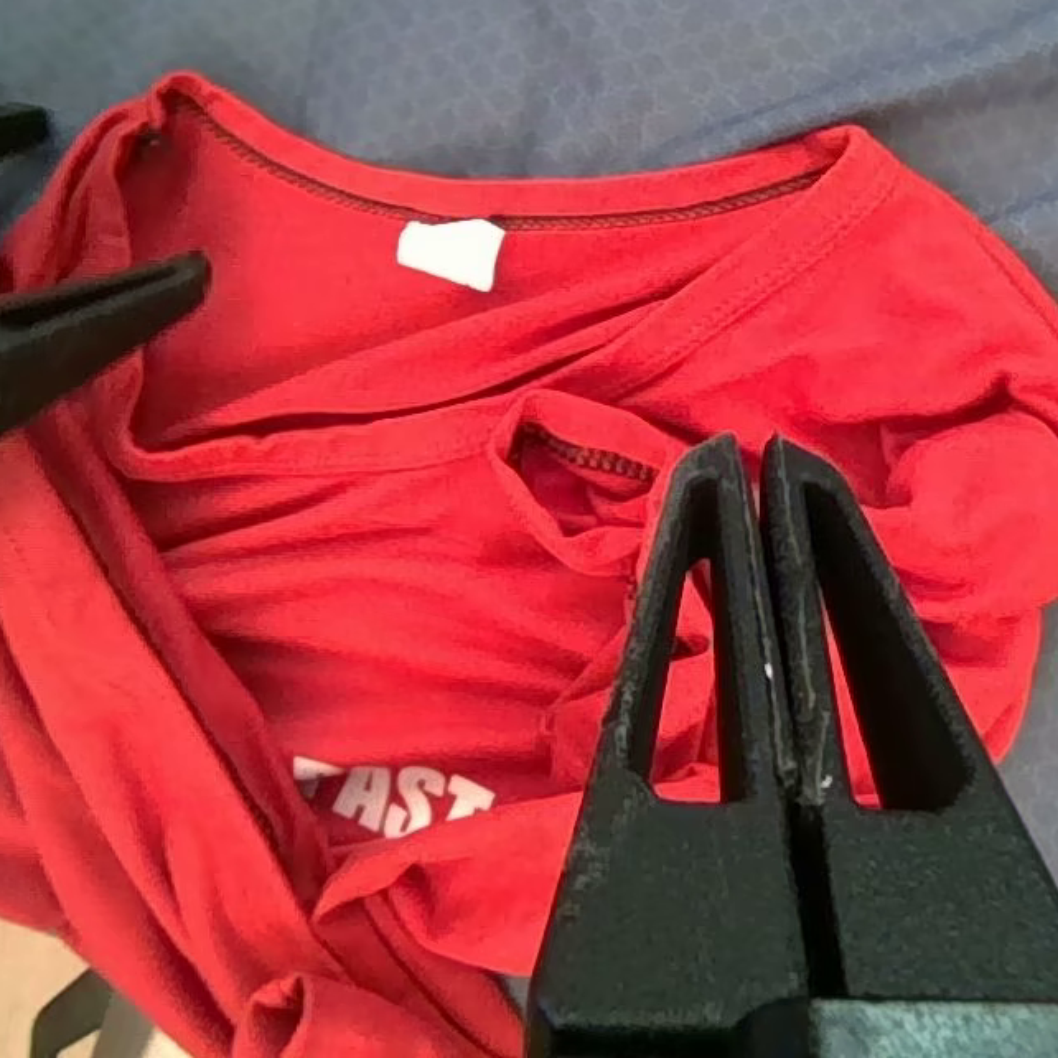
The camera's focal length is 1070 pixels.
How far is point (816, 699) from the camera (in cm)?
9.0
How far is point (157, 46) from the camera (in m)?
0.303
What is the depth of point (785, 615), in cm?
9.9
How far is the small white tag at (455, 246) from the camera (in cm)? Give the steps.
True size: about 2.5 cm
Edges: (403, 229), (495, 260)
Size in pixels = sqrt((495 - 403)^2 + (260 - 229)^2) = 97 px
Depth = focal length * true size / size in pixels = 1070 * 2.5 / 97 = 27.6 cm
